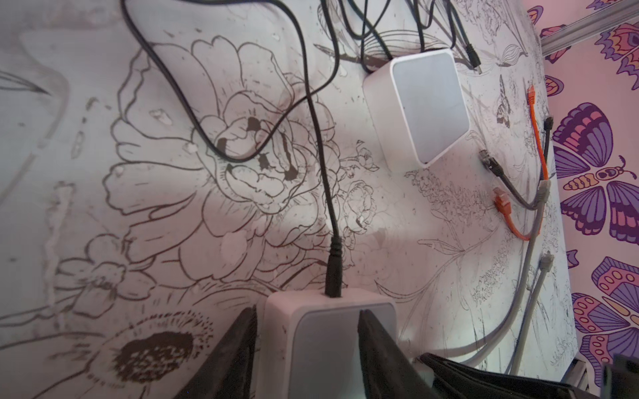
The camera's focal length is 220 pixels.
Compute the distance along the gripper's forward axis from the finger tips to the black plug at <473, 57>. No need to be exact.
Approx. 25 cm.
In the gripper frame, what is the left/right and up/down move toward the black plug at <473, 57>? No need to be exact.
Right 21 cm; up 11 cm.
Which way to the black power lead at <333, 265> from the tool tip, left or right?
Right.
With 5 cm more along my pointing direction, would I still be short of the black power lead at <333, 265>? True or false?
False.
